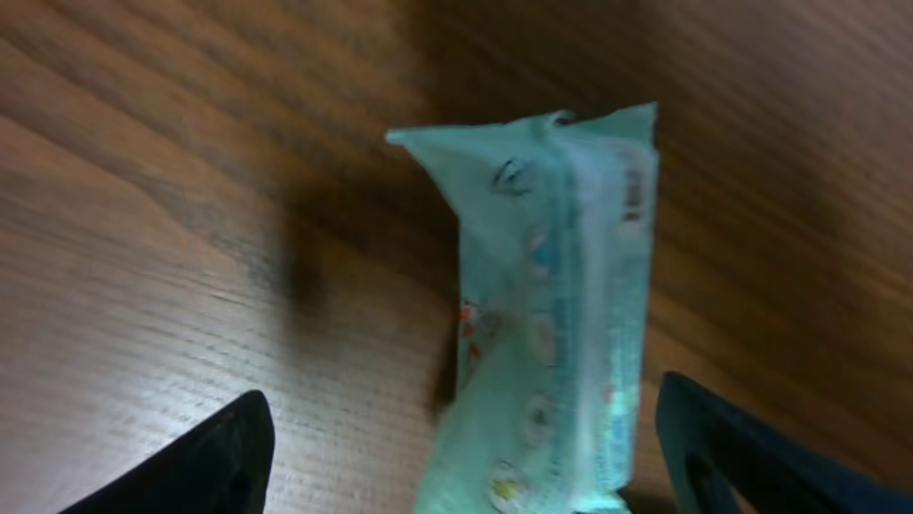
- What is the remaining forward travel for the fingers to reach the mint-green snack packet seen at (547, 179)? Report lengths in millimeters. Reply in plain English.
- To be level with the mint-green snack packet seen at (547, 179), the gripper must still advance 25 mm.
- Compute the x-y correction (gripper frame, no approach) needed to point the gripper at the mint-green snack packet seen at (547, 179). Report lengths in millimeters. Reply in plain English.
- To line the gripper up with the mint-green snack packet seen at (547, 179) in its own frame, it should move 20 mm to the right and 45 mm up.
